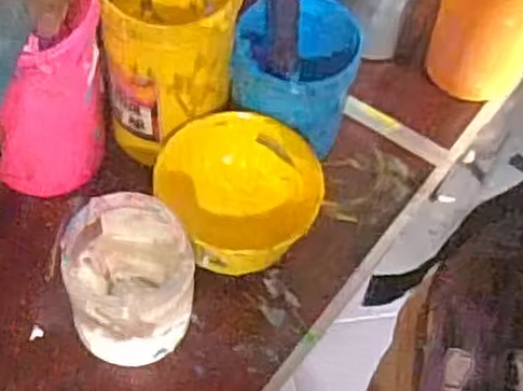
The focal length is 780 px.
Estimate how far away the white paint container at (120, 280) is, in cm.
51.6
